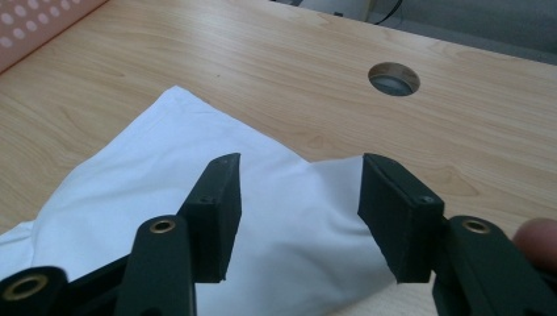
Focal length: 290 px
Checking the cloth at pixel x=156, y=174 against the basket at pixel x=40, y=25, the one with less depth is the cloth.
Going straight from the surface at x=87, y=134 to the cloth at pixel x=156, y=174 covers 79mm.
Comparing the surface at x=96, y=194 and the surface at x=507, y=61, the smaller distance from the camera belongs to the surface at x=96, y=194.
